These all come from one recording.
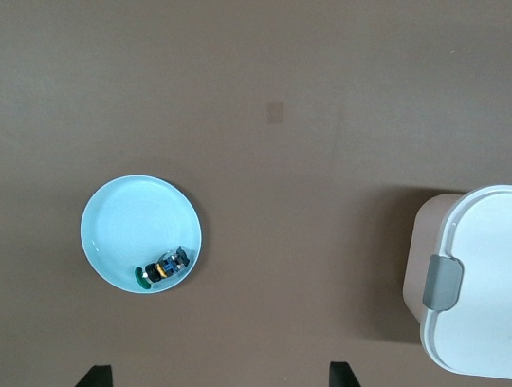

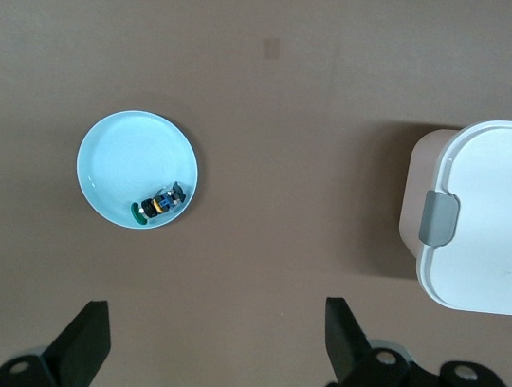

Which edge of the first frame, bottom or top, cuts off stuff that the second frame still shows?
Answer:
bottom
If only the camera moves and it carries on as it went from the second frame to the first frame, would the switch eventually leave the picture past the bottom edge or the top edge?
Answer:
the bottom edge
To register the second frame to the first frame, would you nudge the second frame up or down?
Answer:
down
